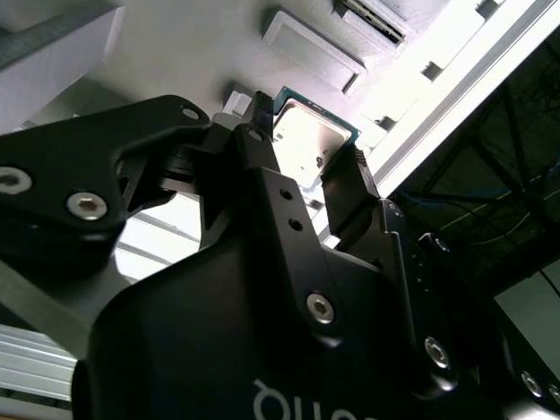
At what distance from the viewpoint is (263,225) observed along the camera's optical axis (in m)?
0.08

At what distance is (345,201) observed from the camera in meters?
0.14

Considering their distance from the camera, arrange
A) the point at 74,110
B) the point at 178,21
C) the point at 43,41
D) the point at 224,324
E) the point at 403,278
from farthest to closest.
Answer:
the point at 74,110
the point at 178,21
the point at 43,41
the point at 403,278
the point at 224,324

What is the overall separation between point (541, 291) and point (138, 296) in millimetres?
1346

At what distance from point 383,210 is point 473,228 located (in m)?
1.48

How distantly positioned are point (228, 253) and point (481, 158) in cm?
131.8

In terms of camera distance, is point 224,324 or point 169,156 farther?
point 169,156

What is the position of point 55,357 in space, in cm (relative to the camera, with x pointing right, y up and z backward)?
(-26.7, -17.6, -41.7)

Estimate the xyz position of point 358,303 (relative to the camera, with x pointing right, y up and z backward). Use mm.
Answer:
(19, -22, -85)

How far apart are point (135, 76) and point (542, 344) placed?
4.523ft

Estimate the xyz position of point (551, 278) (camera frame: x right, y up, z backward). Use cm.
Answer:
(81.8, -20.5, -106.1)

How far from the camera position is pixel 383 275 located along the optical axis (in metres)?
0.10

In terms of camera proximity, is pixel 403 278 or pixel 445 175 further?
pixel 445 175

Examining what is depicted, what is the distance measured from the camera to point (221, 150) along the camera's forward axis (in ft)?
0.36

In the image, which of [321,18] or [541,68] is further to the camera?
[541,68]

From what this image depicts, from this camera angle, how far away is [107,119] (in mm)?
87

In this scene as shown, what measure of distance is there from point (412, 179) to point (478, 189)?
0.25 m

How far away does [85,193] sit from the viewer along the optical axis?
0.219 ft

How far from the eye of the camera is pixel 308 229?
0.09 meters

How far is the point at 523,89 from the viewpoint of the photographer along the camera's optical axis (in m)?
1.07

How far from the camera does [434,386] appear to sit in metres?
0.07

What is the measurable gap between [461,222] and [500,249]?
267 millimetres

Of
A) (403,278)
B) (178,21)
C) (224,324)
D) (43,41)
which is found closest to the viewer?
(224,324)
